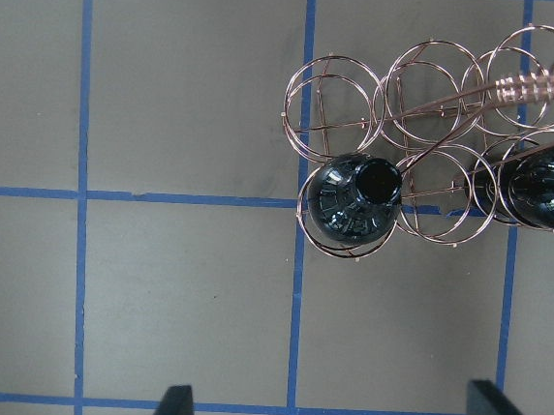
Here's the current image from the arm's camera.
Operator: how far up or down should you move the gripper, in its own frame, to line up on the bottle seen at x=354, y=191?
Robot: Move the gripper 2.8in up.
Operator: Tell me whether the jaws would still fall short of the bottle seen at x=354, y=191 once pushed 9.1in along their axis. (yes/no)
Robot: no
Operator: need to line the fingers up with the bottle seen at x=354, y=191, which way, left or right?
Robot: Right, judging by the image.
